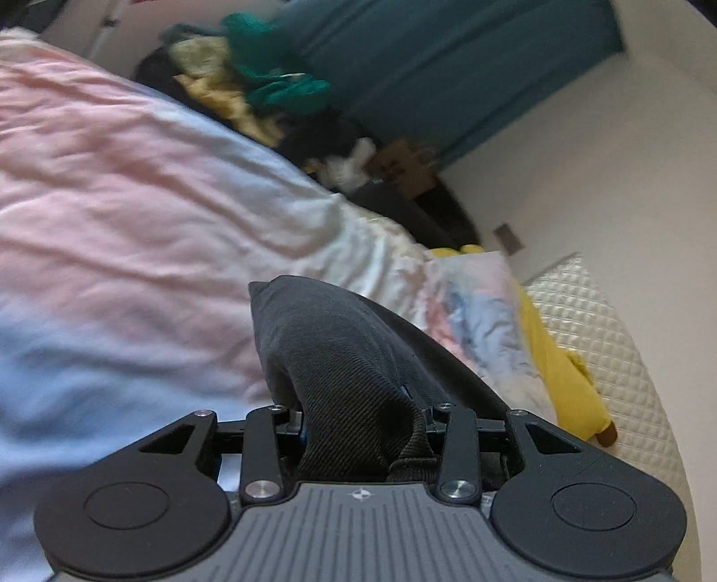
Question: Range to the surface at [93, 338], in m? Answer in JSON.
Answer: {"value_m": 0.183}

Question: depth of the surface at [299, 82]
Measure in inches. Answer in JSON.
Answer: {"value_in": 37.1}

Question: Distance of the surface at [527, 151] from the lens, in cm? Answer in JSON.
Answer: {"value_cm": 146.7}

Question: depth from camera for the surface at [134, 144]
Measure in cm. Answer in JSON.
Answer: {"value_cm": 28.5}

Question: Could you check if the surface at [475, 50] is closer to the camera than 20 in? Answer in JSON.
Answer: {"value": false}

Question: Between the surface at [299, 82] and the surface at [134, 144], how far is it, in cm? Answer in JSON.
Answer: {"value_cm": 88.9}

